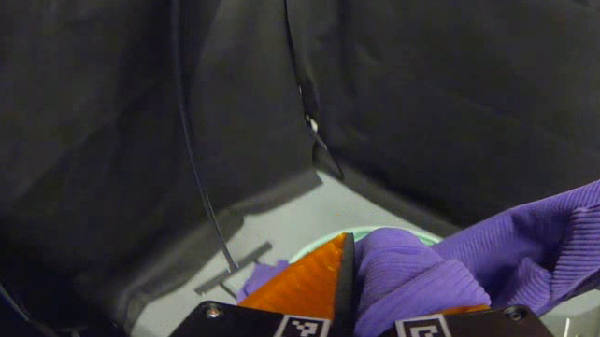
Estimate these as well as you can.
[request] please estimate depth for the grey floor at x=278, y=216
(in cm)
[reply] 101.3
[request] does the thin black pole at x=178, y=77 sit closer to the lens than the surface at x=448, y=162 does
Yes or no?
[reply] Yes
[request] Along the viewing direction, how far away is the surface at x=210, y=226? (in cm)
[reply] 95.7
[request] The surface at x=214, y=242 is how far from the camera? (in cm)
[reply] 95.3
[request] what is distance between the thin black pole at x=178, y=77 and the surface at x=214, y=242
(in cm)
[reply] 69.6
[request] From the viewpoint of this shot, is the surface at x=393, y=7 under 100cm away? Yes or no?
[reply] Yes
